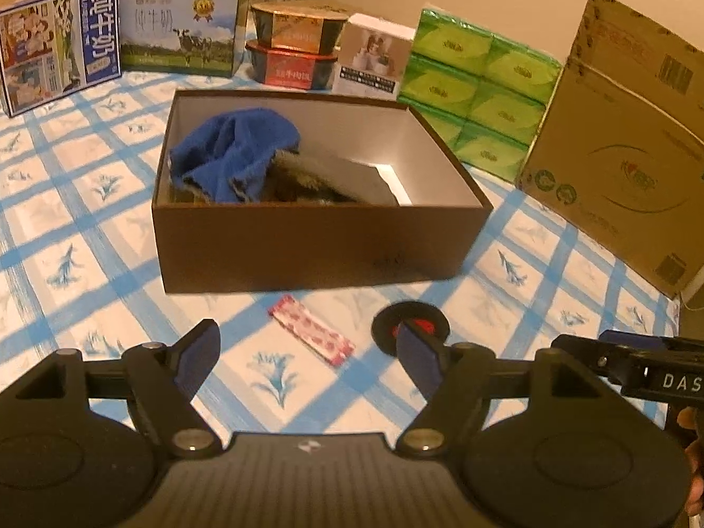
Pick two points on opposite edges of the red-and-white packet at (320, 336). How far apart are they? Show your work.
True size: about 9.0 cm
Endpoints: (277, 302), (346, 357)
Size in the image = sqrt((346 - 277)^2 + (357 - 302)^2) = 88 px
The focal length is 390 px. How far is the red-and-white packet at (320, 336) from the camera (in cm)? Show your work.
Depth = focal length * true size / size in the image = 390 * 9.0 / 88 = 39.9 cm
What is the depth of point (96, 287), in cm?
37.4
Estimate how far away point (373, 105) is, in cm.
55.0
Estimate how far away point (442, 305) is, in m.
0.434
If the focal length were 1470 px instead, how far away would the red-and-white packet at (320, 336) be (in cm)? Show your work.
Depth = focal length * true size / size in the image = 1470 * 9.0 / 88 = 150.3 cm
